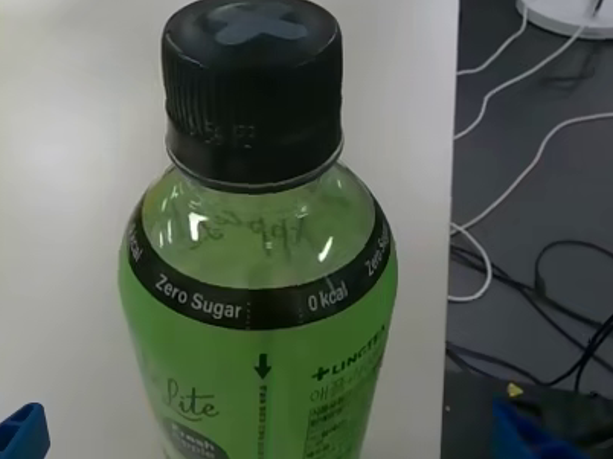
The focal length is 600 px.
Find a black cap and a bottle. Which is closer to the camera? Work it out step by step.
Black cap: at (250, 90), depth ≈ 9.0 cm
Bottle: at (258, 301), depth ≈ 11.1 cm
Depths: 9.0 < 11.1
Closer: black cap
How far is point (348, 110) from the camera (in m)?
0.46
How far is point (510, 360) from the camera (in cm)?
116.8
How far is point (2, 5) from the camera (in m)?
0.60
